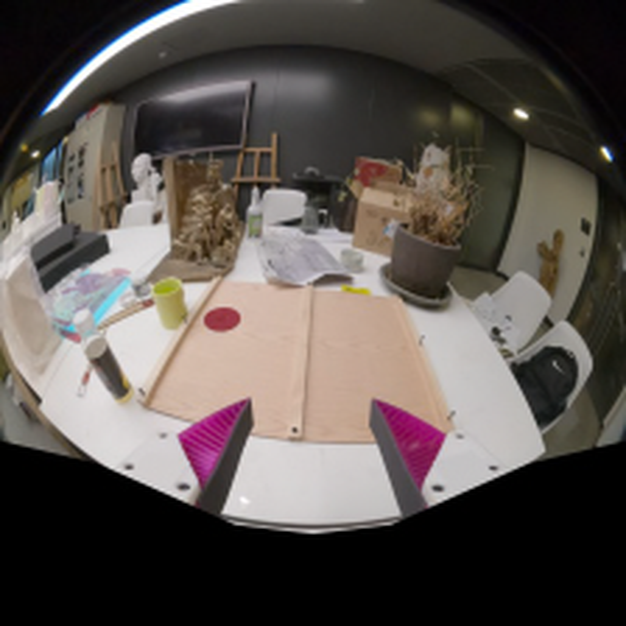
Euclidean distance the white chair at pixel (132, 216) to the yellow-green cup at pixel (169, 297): 184 cm
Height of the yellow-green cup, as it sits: 10 cm
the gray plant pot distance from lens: 67 cm
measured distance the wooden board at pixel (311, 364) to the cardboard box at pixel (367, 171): 203 cm
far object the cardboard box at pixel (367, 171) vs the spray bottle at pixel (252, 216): the cardboard box
